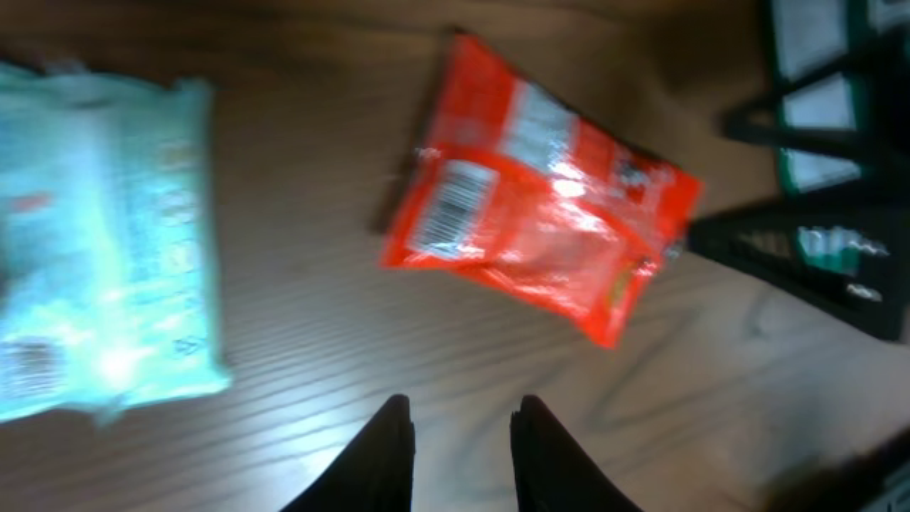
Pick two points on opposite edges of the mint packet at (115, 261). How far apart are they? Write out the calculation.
True span ≈ 13.2 cm
Edges: (115, 76), (115, 415)
Span in the image = 415 - 76 = 339 px
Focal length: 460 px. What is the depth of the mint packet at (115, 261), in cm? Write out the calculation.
Depth = focal length · true span / span in the image = 460 · 13.2 / 339 = 17.9 cm
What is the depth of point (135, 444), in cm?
19.5
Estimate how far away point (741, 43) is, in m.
0.294
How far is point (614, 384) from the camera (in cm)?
29.0
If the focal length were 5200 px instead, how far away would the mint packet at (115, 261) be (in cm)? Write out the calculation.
Depth = focal length · true span / span in the image = 5200 · 13.2 / 339 = 202.5 cm
